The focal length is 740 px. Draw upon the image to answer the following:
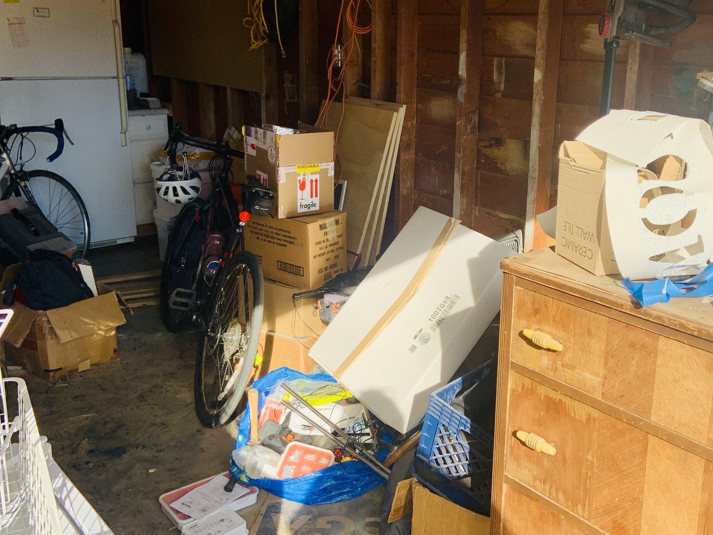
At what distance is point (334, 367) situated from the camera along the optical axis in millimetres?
2780

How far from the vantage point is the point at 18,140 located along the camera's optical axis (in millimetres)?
4933

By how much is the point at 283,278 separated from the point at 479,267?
1165 mm

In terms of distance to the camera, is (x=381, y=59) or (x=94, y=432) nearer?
(x=94, y=432)

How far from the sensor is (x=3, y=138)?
441cm

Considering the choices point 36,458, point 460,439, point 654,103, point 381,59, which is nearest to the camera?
point 36,458

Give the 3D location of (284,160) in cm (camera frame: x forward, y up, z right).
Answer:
(341, 49, -33)

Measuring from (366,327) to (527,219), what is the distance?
35.4 inches

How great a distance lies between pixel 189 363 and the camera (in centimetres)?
379

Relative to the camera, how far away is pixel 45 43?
488 cm

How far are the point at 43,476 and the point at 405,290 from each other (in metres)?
1.82

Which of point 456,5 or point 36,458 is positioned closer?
point 36,458

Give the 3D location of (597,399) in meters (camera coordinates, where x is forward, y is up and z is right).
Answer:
(1.62, -0.29, 0.54)

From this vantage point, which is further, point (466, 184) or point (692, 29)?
point (466, 184)

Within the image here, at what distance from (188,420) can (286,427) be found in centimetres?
62

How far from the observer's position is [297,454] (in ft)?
9.03

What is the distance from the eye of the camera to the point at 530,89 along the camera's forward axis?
3074 mm

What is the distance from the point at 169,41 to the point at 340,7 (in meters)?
2.44

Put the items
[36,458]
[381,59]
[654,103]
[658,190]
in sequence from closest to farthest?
[36,458] < [658,190] < [654,103] < [381,59]

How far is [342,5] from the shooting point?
3.92 meters

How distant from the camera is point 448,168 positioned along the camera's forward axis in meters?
3.58

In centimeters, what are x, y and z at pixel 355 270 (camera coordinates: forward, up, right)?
(351, -1, 0)

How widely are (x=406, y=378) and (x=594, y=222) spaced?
113 cm
